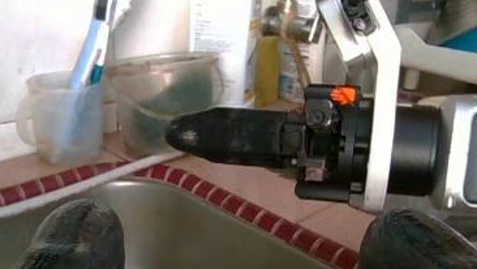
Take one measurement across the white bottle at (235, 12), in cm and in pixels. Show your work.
Physical size ≈ 7.7 cm
Endpoints: (191, 8), (261, 15)
Size in the image = sqrt((261 - 191)^2 + (15 - 8)^2) = 70 px
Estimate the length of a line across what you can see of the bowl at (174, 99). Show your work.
Physical size ≈ 11.1 cm
Endpoints: (118, 111), (223, 89)
Size in the image = sqrt((223 - 118)^2 + (111 - 89)^2) = 107 px
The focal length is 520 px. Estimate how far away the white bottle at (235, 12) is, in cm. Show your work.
Depth = focal length * physical size / size in the image = 520 * 7.7 / 70 = 57.2 cm
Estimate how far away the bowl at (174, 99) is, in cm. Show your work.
Depth = focal length * physical size / size in the image = 520 * 11.1 / 107 = 53.9 cm
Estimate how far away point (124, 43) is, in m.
0.580
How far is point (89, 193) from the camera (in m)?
0.495
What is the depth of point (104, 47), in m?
0.479
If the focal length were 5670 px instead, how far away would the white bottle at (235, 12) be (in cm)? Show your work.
Depth = focal length * physical size / size in the image = 5670 * 7.7 / 70 = 623.7 cm
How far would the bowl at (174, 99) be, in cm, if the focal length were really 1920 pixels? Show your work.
Depth = focal length * physical size / size in the image = 1920 * 11.1 / 107 = 199.2 cm
